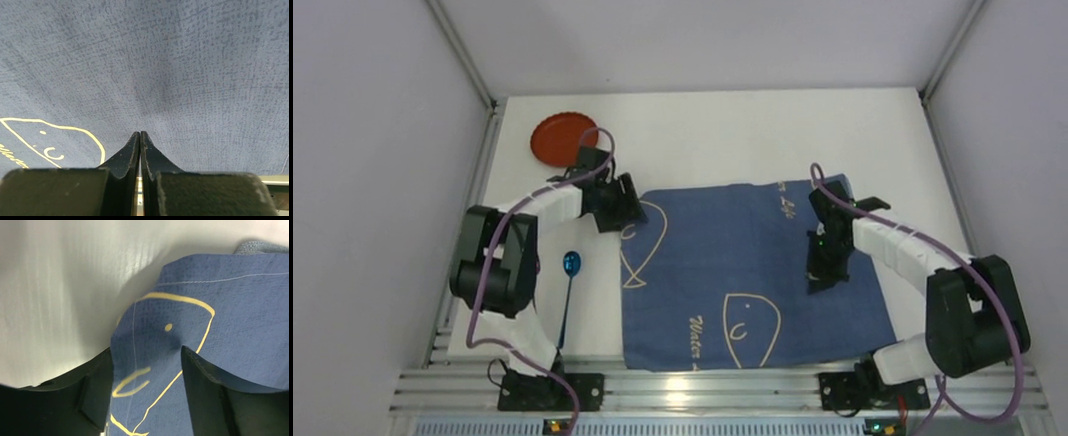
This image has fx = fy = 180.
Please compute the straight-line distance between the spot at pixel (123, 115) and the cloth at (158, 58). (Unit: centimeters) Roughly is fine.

7 cm

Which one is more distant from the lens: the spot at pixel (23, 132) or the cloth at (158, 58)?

the spot at pixel (23, 132)

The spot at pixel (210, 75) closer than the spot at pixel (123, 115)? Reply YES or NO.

YES

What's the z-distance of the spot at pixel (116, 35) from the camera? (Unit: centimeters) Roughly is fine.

11 cm

